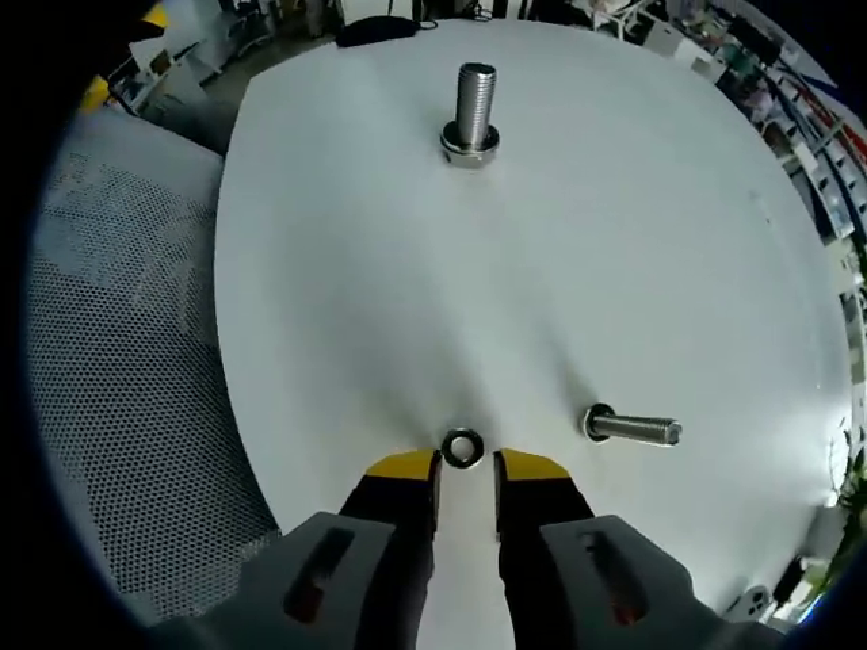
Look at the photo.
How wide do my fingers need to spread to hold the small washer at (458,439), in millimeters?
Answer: 20 mm
